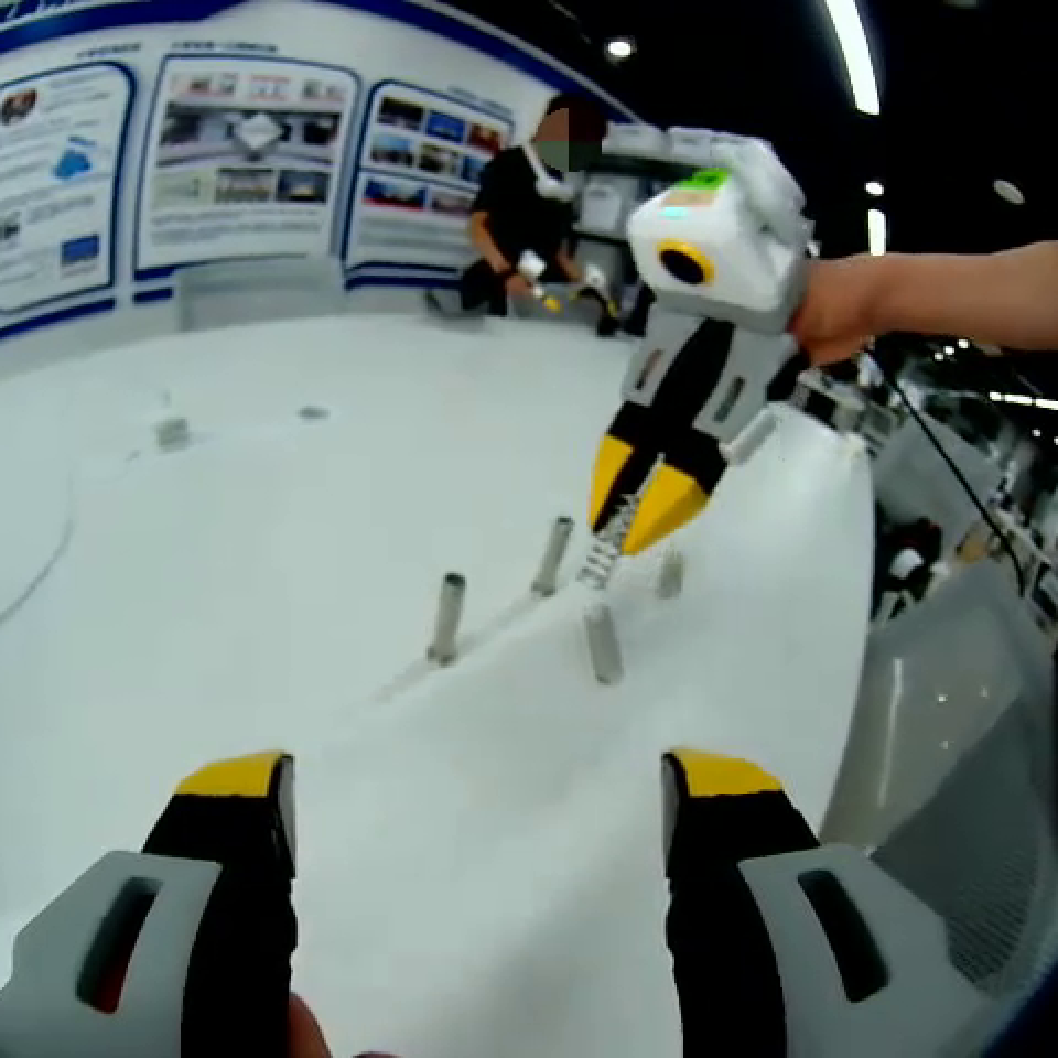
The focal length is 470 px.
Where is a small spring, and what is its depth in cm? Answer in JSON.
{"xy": [602, 556], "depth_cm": 22.5}
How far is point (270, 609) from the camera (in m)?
0.265
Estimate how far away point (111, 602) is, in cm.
23.5
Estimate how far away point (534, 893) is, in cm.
15.8
